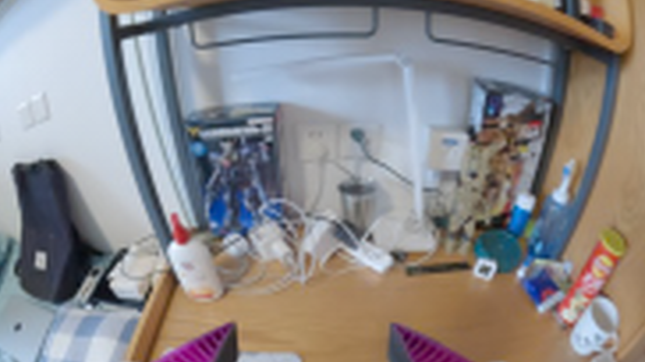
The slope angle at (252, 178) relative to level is 89 deg.
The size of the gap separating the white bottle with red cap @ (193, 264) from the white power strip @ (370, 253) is 268 millimeters.
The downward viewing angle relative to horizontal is 31 deg.
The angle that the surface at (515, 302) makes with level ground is 0 deg.
